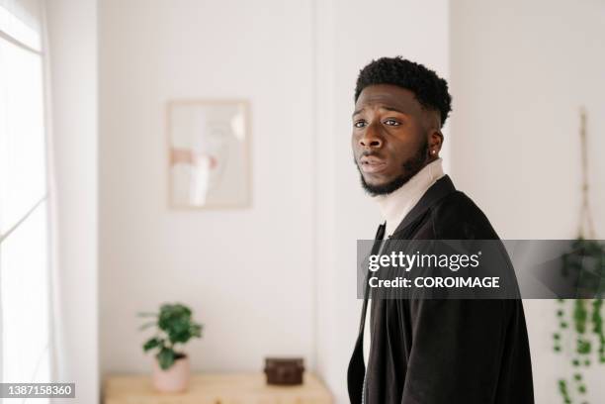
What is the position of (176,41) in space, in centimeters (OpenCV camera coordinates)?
(-58, -74, 323)

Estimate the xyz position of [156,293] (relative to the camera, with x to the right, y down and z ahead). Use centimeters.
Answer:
(-67, 42, 322)

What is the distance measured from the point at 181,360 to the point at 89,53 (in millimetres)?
1306

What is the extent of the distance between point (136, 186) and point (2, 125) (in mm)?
1244

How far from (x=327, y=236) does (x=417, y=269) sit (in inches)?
66.6

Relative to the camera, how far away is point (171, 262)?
3232mm

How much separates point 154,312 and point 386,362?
6.39 ft

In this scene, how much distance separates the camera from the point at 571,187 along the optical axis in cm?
316

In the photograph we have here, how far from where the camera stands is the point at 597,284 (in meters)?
3.11

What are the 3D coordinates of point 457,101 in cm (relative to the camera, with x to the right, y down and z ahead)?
(68, -44, 308)

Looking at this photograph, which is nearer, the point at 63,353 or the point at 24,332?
the point at 24,332

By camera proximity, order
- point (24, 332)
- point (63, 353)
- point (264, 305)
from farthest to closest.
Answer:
point (264, 305) → point (63, 353) → point (24, 332)

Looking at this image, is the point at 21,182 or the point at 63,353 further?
the point at 63,353

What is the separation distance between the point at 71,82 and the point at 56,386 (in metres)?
1.19

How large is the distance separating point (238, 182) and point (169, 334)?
0.76m

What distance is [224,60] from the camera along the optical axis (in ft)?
10.7

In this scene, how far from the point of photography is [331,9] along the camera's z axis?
9.55 feet

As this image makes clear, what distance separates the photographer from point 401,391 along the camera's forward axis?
56.4 inches

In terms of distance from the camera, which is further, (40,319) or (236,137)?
(236,137)

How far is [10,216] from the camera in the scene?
205 centimetres

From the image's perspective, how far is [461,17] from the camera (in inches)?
122

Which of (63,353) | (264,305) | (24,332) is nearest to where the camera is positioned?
(24,332)

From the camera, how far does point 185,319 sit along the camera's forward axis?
9.64 ft
